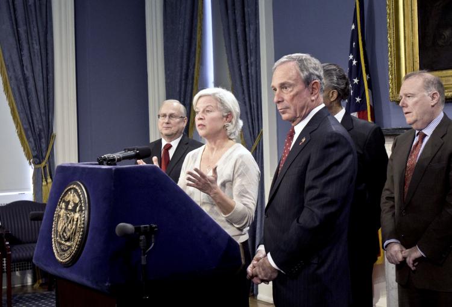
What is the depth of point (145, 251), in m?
1.681
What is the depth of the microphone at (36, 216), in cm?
235.7
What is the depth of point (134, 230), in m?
1.605
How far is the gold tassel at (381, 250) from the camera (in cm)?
428.1
